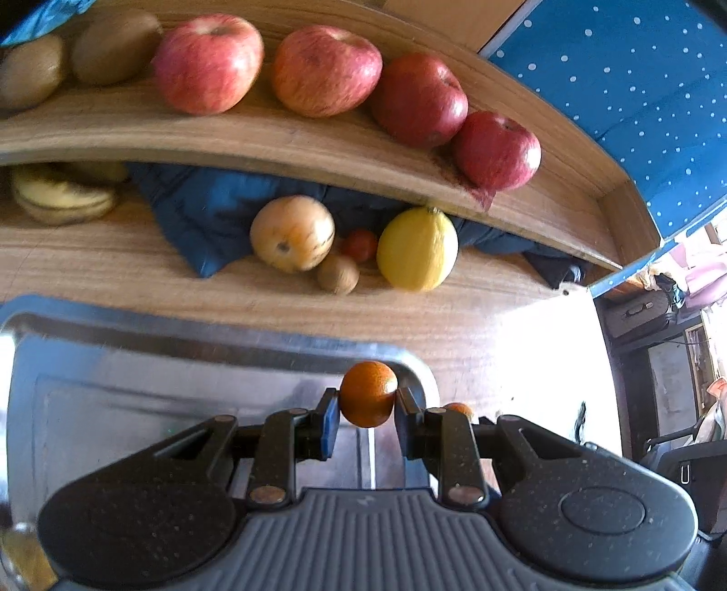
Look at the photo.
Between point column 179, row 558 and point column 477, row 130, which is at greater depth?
point column 477, row 130

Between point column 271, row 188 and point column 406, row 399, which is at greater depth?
point column 271, row 188

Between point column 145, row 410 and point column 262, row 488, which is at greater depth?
point column 145, row 410

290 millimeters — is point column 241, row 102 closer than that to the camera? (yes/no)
yes

